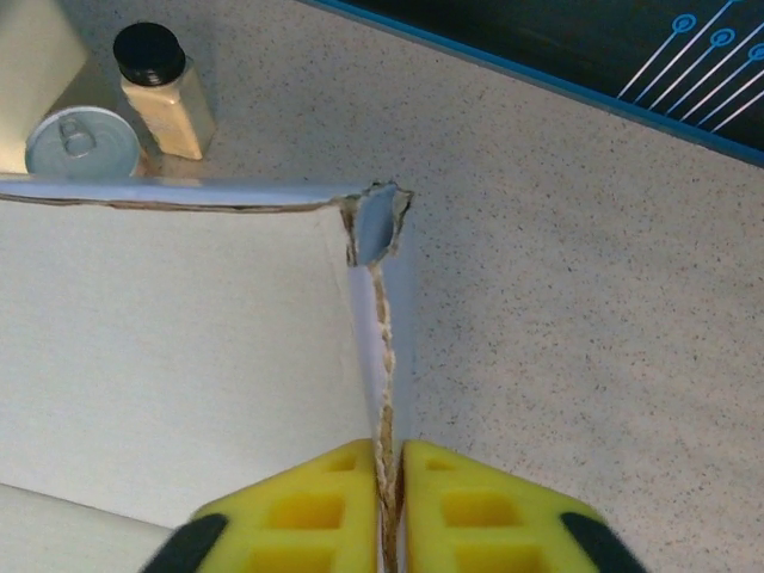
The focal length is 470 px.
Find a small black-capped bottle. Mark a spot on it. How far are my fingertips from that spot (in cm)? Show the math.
Where the fingertips would meet: at (390, 464), depth ~ 9.3 cm
Small black-capped bottle: at (161, 91), depth ~ 32.0 cm
Ahead = object depth - fingertip depth = 32.0 - 9.3 = 22.7 cm
Right of the fingertips ~ -15.5 cm
Down from the fingertips ~ -17.3 cm
Straight-line distance = sqrt(ahead**2 + right**2 + down**2) = sqrt(22.7**2 + (-15.5)**2 + (-17.3)**2) = 32.5 cm
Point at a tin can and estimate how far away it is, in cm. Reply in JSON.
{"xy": [79, 142], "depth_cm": 33.1}
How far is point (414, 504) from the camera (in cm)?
6.6
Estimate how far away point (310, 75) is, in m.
0.442
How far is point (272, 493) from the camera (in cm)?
7.0
